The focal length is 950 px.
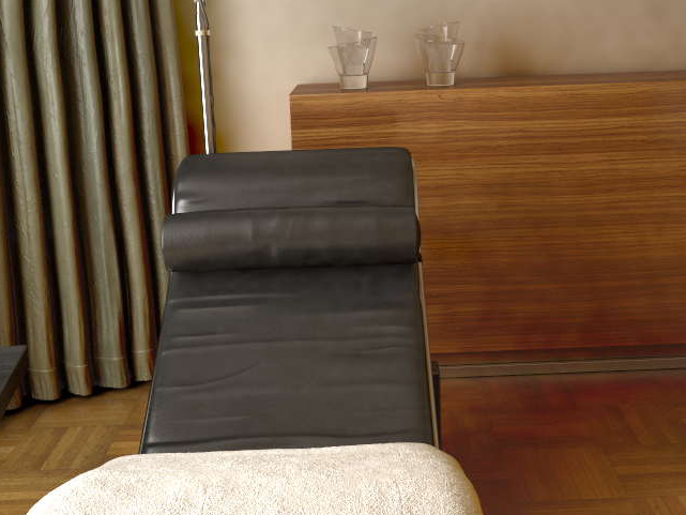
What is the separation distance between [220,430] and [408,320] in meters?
0.46

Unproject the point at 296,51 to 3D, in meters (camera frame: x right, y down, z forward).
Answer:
(-0.15, -0.69, 3.14)

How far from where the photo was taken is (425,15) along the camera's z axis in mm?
3100

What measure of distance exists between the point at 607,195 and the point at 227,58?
4.34 ft

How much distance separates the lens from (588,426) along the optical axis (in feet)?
8.50

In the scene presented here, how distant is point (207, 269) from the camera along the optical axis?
2112 mm

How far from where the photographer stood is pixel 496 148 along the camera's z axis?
2.77 metres

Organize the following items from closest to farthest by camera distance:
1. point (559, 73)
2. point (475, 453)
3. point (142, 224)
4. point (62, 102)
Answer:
point (475, 453)
point (62, 102)
point (142, 224)
point (559, 73)

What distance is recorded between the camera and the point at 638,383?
2.85 metres

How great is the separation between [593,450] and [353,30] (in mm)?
1366

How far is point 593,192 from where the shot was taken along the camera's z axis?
9.18ft

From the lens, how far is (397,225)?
2.06 metres

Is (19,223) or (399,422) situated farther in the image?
(19,223)

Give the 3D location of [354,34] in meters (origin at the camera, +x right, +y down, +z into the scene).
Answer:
(0.03, -0.67, 2.79)

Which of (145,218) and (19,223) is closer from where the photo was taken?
(19,223)

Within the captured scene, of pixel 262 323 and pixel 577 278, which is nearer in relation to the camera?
pixel 262 323

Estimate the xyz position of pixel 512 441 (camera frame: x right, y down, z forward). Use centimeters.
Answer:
(45, 48, 253)

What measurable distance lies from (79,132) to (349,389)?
1340mm

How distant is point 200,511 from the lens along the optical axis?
4.09 ft

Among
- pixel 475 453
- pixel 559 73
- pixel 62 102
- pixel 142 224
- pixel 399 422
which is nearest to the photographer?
pixel 399 422

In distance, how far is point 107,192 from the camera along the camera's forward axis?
9.31 feet

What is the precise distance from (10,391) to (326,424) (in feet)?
1.92

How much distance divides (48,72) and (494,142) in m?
1.30
